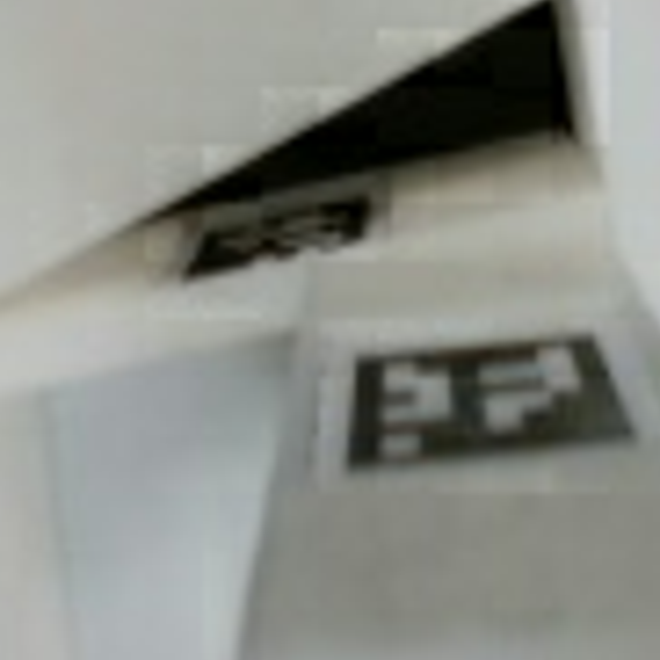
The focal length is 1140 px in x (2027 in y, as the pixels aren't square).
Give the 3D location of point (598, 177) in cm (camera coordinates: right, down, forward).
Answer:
(2.7, -0.9, 11.5)

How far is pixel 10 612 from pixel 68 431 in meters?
0.020

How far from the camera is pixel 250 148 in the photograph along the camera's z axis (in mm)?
117

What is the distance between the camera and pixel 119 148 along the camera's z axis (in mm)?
118

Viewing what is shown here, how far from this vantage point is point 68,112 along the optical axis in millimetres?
118

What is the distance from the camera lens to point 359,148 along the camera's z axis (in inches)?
5.54

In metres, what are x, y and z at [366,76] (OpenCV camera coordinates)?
(0.004, -0.014, 0.115)

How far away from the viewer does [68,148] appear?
0.390 feet

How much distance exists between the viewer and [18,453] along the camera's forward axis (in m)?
0.139

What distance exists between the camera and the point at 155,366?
0.148 m

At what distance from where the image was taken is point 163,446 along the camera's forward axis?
14.9 centimetres

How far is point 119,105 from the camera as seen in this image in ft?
0.386

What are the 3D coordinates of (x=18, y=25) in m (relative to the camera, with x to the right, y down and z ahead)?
(-0.031, -0.017, 0.118)

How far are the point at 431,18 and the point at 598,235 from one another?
0.067 feet
